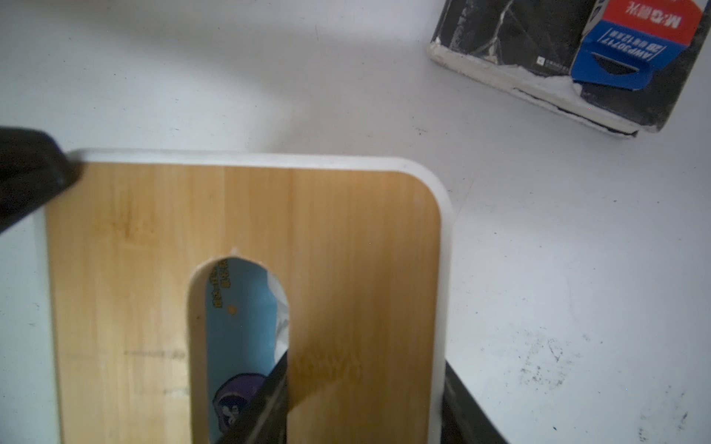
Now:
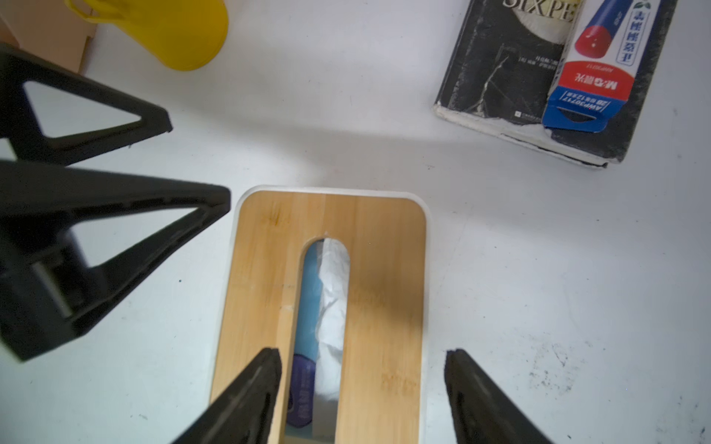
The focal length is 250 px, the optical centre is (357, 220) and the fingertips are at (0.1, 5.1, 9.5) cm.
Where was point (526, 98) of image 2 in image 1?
[554, 38]
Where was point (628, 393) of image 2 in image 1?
[619, 384]
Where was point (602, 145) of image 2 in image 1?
[640, 108]
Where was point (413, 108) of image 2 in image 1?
[401, 47]
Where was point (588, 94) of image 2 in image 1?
[639, 35]
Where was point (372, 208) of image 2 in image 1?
[327, 196]
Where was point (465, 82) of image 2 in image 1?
[474, 10]
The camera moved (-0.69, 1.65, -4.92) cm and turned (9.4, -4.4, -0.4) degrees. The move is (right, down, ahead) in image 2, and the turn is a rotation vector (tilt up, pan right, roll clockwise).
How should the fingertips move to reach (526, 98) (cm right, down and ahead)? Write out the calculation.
Match in image 1: (554, 38)
Lens distortion: small
Without the rotation = (554, 38) rotated by (-9.4, 4.4, 0.4) degrees = (566, 87)
Shift in x = 566 − 526 = 40 px
Pixels from centre = 566 − 357 = 209 px
Depth = (focal length × move right − pixels from centre × move ahead) / shift = (250 × (-0.69) − 209 × (-4.92)) / 40 = (-172.5 − (-1028.28)) / 40 = 855.78 / 40 = 21.4 cm
Right of the camera ≈ 14.5 cm
Down from the camera ≈ -9.8 cm
Offset = (right, down, depth) − fingertips = (14.5, -9.8, 21.4) − (0.1, 5.1, 9.5) = (14.4, -14.9, 11.9) cm
If I closed now, would that point be between the fingertips? no
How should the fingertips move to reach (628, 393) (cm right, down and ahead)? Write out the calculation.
Match in image 1: (619, 384)
Lens distortion: small
Without the rotation = (619, 384) rotated by (-9.4, 4.4, 0.4) degrees = (706, 475)
Shift in y = 475 − 393 = 82 px
Pixels from centre = 475 − 220 = 255 px
Depth = (focal length × move down − pixels from centre × move ahead) / shift = (250 × 1.65 − 255 × (-4.92)) / 82 = (412.5 − (-1254.6)) / 82 = 1667.1 / 82 = 20.3 cm
Right of the camera ≈ 22.1 cm
Down from the camera ≈ 13.2 cm
Offset = (right, down, depth) − fingertips = (22.1, 13.2, 20.3) − (0.1, 5.1, 9.5) = (22.0, 8.1, 10.8) cm
If I closed now, would that point be between the fingertips? no
